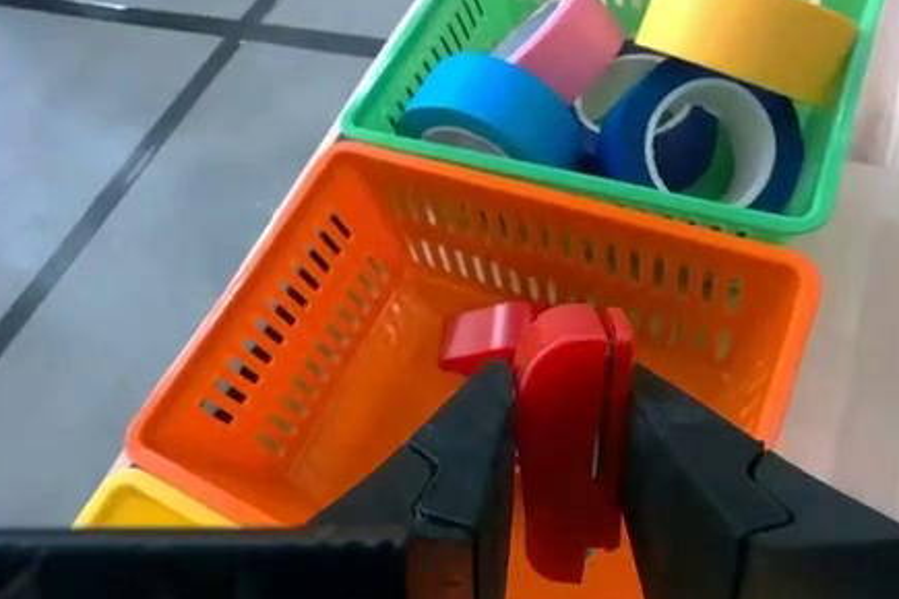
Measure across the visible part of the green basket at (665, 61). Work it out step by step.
Real size ≈ 14.9 cm
Endpoints: (422, 2), (853, 107)
Apparent size = sqrt((853 - 422)^2 + (107 - 2)^2) = 444 px
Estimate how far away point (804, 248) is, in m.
0.23
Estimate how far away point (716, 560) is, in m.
0.07
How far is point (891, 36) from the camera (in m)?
0.27
